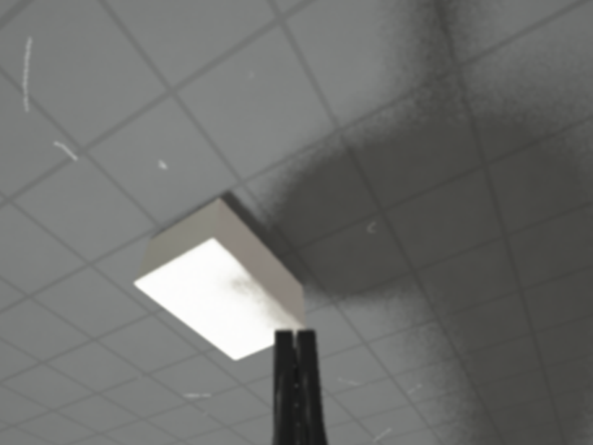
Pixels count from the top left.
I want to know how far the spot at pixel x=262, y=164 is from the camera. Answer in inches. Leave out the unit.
4.8
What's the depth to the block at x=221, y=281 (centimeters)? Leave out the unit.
12.2
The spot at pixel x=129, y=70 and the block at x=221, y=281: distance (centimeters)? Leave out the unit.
6.5
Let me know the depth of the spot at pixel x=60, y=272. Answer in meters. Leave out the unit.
0.145
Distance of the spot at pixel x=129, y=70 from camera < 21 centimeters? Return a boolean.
True
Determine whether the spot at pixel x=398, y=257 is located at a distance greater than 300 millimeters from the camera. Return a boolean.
False
